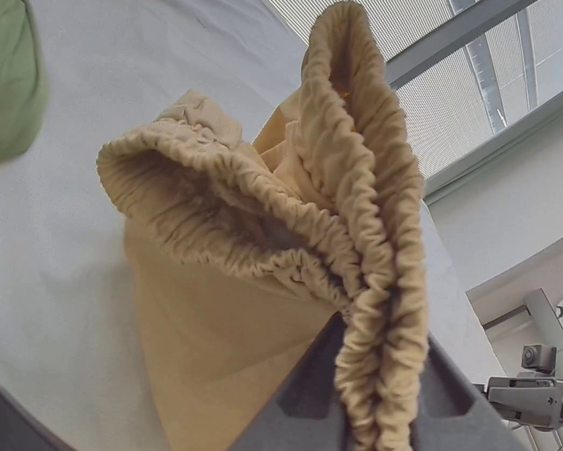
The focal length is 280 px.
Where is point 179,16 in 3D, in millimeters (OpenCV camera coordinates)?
(-180, -304, 360)

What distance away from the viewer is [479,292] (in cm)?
182.6

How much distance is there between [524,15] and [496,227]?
1442mm

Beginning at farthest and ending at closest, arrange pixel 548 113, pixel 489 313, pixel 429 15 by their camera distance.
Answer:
1. pixel 489 313
2. pixel 548 113
3. pixel 429 15

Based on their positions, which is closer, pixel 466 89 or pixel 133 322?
pixel 133 322

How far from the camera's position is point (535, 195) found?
1.39 meters

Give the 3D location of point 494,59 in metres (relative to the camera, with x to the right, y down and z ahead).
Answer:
(1.172, -0.931, 1.075)

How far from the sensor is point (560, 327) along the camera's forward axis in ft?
4.50

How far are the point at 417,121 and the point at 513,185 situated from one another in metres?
0.92

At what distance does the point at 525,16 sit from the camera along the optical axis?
83.0 cm

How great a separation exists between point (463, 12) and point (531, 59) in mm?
654

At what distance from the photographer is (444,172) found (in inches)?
69.63

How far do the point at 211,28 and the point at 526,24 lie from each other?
5.598ft

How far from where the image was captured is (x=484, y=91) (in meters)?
1.26

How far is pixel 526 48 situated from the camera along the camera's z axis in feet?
3.24

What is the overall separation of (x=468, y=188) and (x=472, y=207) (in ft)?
0.50

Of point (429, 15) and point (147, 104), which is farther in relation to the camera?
point (429, 15)

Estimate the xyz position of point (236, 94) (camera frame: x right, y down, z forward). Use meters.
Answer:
(-0.076, -0.195, 0.405)

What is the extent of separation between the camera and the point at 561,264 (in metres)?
1.59

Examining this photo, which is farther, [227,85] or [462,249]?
[462,249]

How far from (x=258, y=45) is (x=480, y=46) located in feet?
4.30

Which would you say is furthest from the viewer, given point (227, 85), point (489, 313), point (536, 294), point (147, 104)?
point (489, 313)

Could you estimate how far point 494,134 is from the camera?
155.5 cm
